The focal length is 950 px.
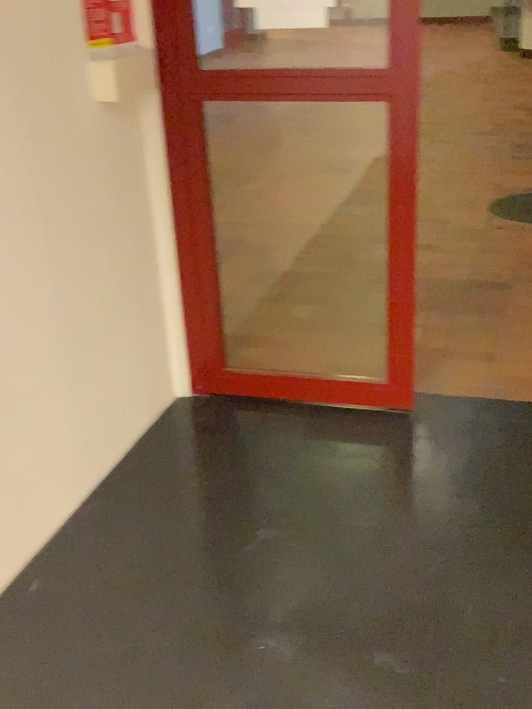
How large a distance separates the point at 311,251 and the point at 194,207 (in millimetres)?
1804

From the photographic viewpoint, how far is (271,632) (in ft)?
7.26

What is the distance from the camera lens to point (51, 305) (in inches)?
101

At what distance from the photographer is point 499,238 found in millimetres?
4919

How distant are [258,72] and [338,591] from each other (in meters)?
1.50

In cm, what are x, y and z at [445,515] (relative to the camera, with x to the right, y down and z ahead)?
(50, 45, 262)

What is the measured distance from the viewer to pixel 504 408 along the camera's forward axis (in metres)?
3.19

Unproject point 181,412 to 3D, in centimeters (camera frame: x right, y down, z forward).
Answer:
(-29, 20, 331)

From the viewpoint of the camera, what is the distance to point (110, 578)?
2.44 m

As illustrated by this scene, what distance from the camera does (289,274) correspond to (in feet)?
15.2

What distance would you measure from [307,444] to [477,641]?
3.42ft

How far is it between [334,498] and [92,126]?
1244 millimetres

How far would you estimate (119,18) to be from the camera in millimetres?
2703

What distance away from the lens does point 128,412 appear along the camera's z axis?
308cm

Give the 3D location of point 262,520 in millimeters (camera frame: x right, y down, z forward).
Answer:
(-10, 465, 2656)

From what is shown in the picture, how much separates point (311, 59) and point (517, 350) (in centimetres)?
142

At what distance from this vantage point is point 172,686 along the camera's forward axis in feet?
6.77
